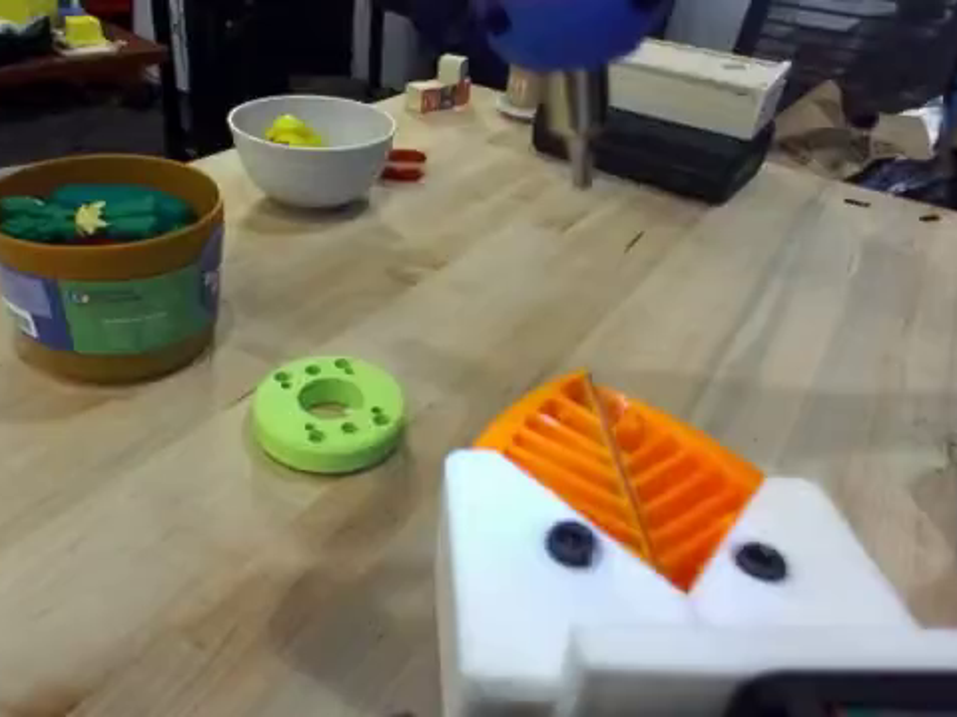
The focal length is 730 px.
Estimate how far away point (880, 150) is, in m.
1.16
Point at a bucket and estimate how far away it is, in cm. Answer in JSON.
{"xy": [108, 305], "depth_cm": 40.3}
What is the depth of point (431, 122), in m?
0.92
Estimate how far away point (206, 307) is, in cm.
45.1
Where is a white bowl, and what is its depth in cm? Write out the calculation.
Position in the image: (325, 176)
Edge pixels: (238, 151), (387, 151)
Size in pixels = 387 − 238 = 149 px
Real size ≈ 12.9 cm
Depth = focal length × real size / size in pixels = 730 × 12.9 / 149 = 63.2 cm
